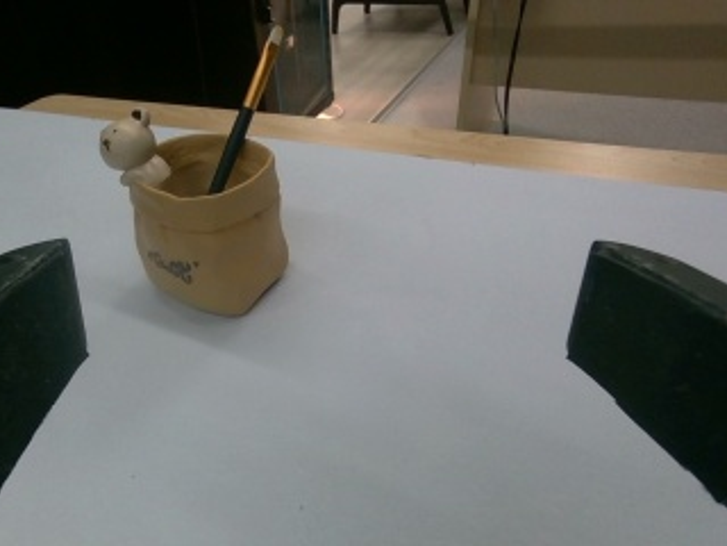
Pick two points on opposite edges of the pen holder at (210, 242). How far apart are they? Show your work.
Actual size: about 10.1 cm
Edge pixels: (197, 134), (220, 313)
Apparent size = sqrt((220 - 197)^2 + (313 - 134)^2) = 180 px
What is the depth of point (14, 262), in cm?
7.7
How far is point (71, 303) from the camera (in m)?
0.084
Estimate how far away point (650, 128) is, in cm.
183.1
